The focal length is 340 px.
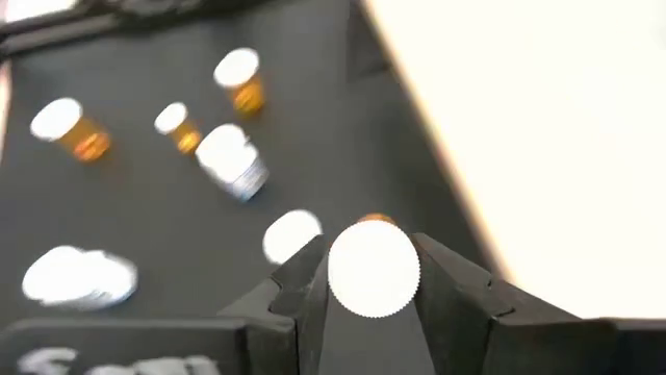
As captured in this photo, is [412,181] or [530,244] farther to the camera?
[412,181]

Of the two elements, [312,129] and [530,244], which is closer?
[530,244]

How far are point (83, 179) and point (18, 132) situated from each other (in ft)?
0.46

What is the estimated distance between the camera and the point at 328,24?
526 millimetres

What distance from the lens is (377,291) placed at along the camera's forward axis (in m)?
0.09

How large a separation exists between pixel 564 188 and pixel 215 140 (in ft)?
1.02

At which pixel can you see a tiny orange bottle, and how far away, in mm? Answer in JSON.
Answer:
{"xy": [373, 268], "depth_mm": 91}

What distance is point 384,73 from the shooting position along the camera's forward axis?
0.48 metres

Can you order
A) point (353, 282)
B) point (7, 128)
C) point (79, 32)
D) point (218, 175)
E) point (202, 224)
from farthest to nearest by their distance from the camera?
point (79, 32) > point (7, 128) > point (202, 224) > point (218, 175) > point (353, 282)

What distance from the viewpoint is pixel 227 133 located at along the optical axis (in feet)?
1.15

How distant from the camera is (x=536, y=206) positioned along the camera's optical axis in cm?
23.5

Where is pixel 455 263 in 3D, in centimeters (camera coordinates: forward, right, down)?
(8.1, 2.9, 1.8)

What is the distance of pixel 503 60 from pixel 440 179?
155mm

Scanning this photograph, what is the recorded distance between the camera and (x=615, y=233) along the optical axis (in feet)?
0.74

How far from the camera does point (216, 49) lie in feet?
1.69

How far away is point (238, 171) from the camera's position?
1.172ft

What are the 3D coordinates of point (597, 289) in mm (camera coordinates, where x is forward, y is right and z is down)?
(210, 166, 63)

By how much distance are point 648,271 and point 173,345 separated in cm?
28.4
